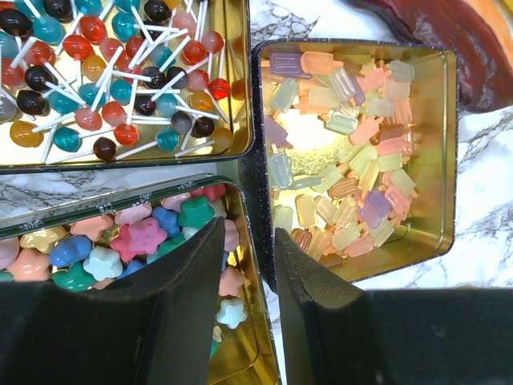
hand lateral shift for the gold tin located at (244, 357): Left 0.5 cm.
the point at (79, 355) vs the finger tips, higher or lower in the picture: Lower.
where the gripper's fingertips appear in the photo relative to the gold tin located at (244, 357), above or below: Above.
